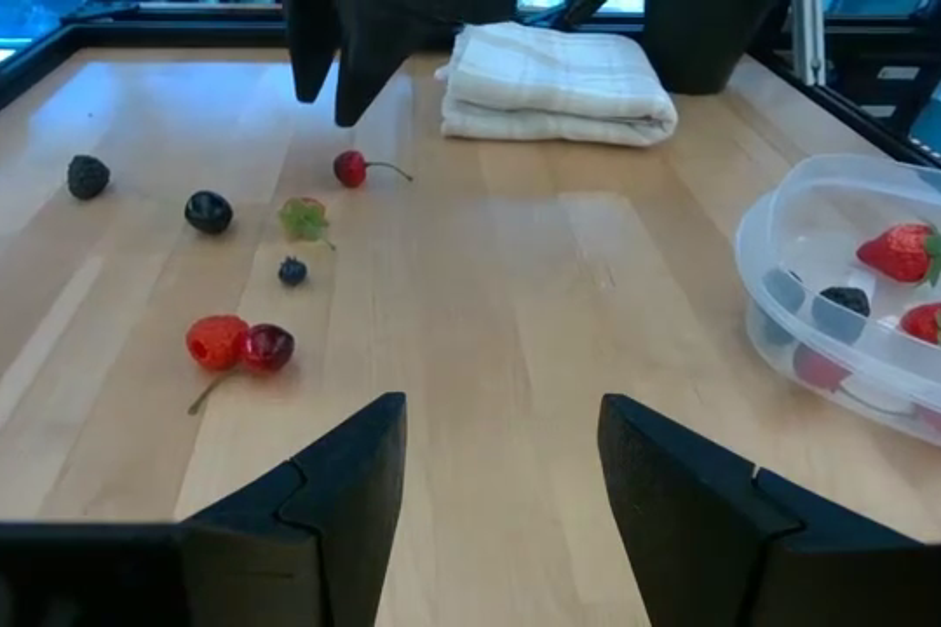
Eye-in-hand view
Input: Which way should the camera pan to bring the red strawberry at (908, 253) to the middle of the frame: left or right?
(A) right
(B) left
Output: A
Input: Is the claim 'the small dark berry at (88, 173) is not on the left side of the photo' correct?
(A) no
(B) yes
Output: A
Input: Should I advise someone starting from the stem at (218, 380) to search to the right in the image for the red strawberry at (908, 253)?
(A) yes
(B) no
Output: A
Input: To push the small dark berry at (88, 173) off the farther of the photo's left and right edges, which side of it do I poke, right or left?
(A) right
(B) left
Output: B
